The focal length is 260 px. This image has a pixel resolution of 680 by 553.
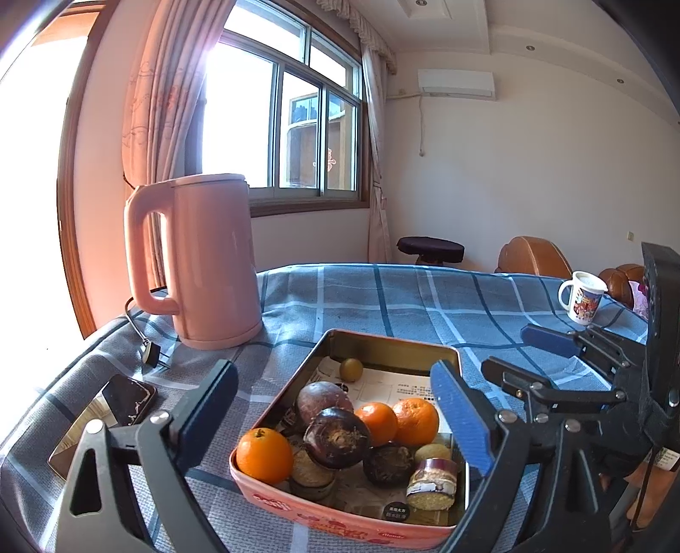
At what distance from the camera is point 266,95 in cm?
117.8

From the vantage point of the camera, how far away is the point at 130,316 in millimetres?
320

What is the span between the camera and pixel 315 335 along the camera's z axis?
0.350m

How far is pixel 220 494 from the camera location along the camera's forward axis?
134 mm

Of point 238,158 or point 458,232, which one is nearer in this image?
point 238,158

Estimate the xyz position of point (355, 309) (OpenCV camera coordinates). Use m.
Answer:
(0.036, 0.029, 0.420)

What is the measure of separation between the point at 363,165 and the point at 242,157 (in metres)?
1.352

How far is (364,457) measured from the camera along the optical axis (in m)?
0.139

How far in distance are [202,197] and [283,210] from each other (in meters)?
1.220

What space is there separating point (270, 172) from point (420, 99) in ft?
6.225

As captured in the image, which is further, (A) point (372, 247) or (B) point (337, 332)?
(A) point (372, 247)

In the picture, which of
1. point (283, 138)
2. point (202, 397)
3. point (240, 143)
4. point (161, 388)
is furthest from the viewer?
point (283, 138)

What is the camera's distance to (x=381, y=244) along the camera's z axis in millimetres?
2451

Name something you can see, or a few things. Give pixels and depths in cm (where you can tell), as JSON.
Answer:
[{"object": "mug", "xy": [582, 298]}, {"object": "purple fruit", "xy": [323, 398], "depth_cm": 18.6}, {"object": "small yellow-green fruit", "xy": [351, 369], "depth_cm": 26.7}, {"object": "dark round fruit", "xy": [337, 432], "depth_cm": 14.5}, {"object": "window", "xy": [281, 128]}, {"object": "pink kettle", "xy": [200, 260], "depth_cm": 29.0}]

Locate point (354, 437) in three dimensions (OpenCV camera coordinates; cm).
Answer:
(1.3, 9.0, 14.2)

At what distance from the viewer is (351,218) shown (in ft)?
7.088

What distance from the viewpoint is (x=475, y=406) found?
72mm

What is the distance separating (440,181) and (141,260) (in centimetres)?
257.8
